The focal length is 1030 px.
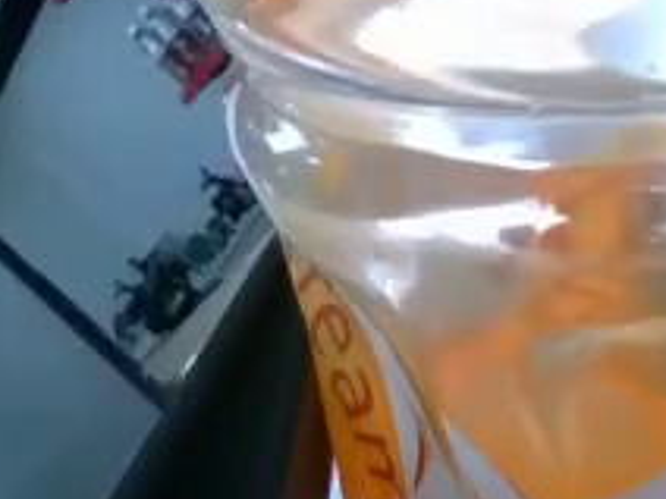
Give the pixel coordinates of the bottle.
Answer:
(601, 299)

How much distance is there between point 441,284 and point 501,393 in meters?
0.01

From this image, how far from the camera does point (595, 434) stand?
0.264 ft

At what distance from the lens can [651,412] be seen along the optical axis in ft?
0.26

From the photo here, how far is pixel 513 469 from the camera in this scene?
8.5 centimetres

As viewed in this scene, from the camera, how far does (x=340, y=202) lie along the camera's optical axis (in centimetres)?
8.4

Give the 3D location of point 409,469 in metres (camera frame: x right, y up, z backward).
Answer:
(0.007, -0.020, -0.092)

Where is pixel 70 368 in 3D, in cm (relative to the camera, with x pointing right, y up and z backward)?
(-17.1, -8.0, -72.1)

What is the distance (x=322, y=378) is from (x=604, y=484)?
0.093ft

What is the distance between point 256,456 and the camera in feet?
0.30

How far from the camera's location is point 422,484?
0.301 feet

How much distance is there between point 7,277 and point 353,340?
64.3cm

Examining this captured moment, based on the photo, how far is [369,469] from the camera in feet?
0.32

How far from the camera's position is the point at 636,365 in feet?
0.25

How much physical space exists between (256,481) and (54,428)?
2.282 ft
